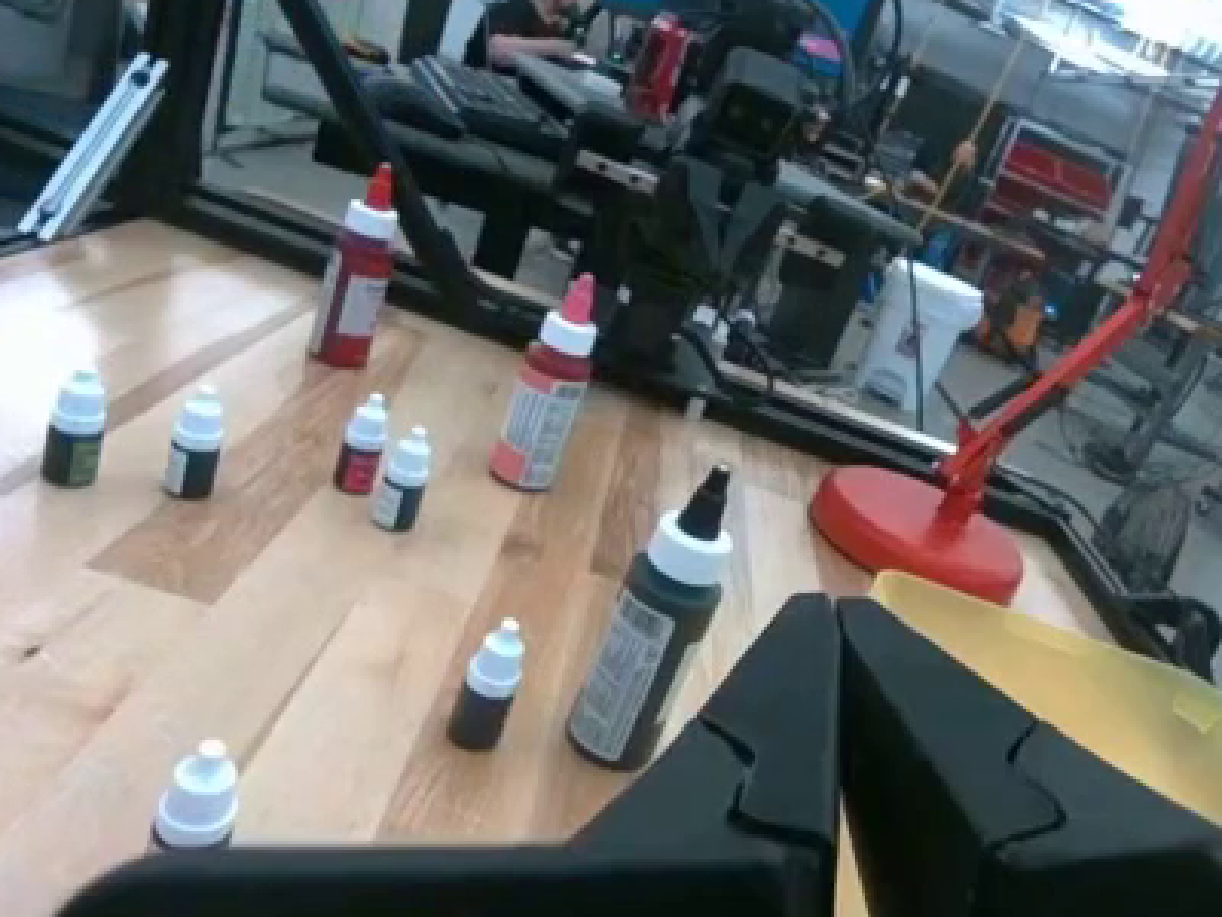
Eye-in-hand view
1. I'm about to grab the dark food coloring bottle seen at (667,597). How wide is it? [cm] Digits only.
3
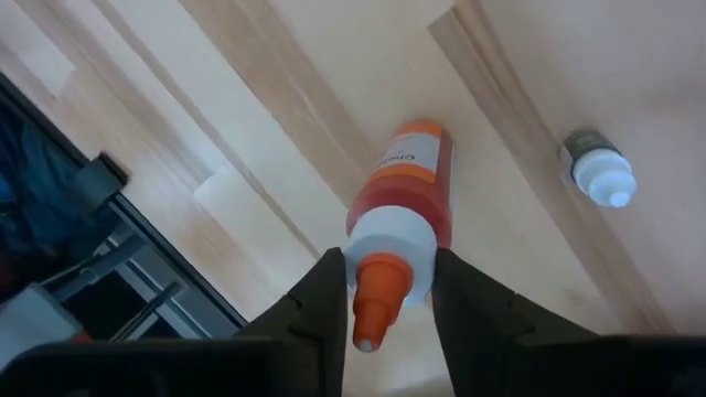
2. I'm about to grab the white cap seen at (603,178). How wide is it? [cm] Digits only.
2
